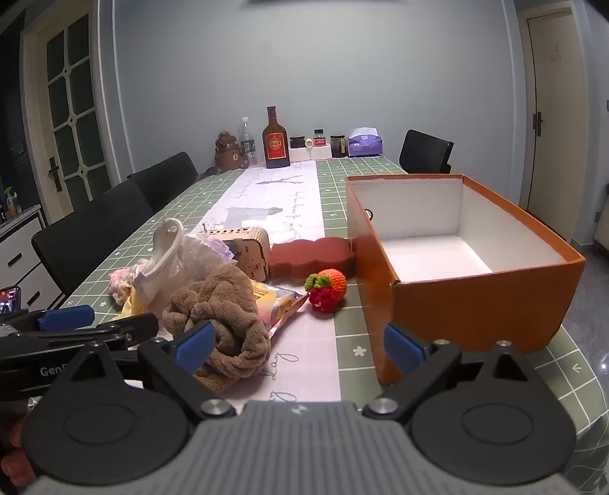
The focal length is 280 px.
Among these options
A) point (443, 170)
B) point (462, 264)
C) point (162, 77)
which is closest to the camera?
point (462, 264)

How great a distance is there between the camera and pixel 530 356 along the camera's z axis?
224mm

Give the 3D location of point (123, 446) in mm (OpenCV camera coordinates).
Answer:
(-34, 36, 37)

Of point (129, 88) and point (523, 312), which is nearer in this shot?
point (523, 312)

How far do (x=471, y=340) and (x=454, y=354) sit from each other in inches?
6.81

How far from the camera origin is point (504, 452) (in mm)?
33

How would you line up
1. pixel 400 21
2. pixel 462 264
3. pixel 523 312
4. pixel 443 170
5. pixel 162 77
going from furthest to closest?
pixel 162 77
pixel 400 21
pixel 443 170
pixel 462 264
pixel 523 312

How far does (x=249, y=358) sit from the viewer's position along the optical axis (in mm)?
240

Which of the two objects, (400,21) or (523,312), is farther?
(400,21)

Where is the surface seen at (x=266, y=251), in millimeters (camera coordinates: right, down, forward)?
(-46, -7, 387)

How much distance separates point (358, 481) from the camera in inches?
1.37

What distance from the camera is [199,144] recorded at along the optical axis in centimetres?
122.1

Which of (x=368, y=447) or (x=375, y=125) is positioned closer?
(x=368, y=447)

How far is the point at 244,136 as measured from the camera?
1184 millimetres

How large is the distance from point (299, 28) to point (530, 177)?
2608 mm

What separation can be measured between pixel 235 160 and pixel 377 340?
1108 millimetres

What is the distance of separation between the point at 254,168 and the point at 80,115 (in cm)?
125.2

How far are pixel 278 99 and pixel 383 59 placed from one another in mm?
512

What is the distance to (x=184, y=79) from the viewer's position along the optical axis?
3.489 feet

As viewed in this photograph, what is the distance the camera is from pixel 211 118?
116.1 centimetres

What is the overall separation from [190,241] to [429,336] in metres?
0.28

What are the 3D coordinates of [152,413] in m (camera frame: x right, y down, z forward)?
(-0.032, 0.034, 0.049)

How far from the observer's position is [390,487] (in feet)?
0.11
